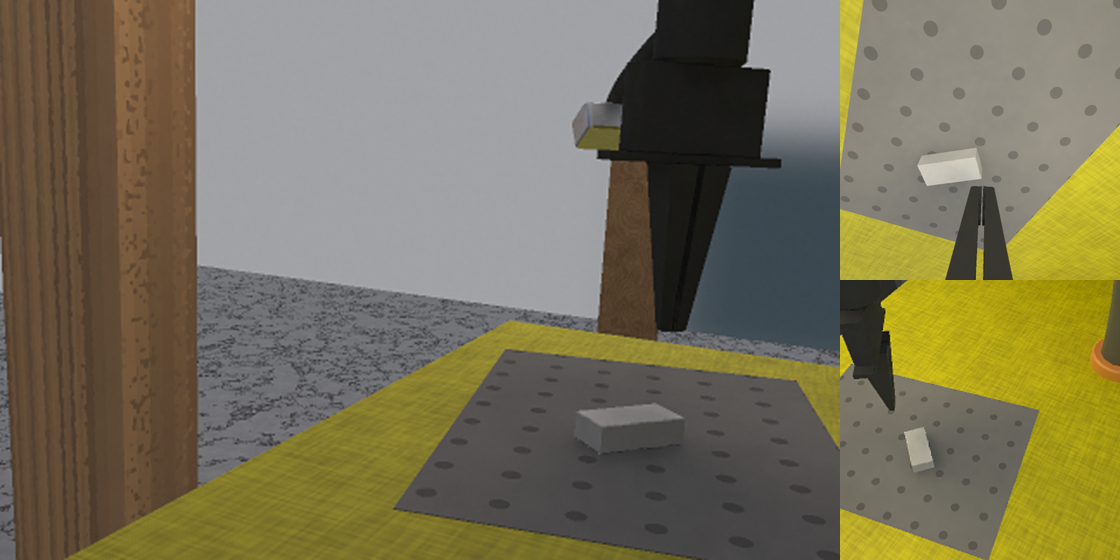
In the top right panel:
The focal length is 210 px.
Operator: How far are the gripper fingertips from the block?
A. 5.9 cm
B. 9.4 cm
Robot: A
